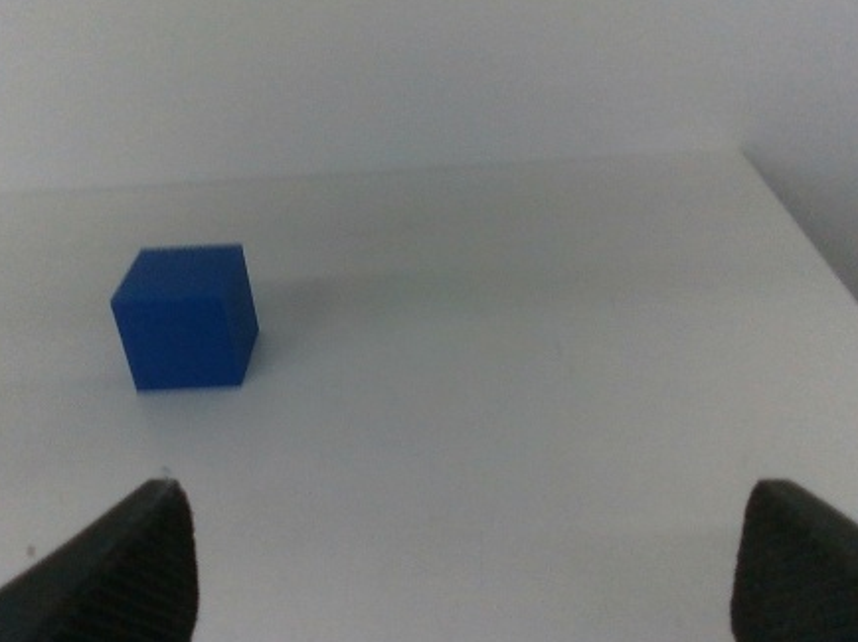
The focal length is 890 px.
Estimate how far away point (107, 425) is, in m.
0.409
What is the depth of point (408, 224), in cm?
56.9
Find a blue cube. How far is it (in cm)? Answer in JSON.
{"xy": [186, 319], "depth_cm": 40.5}
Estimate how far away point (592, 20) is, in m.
0.579
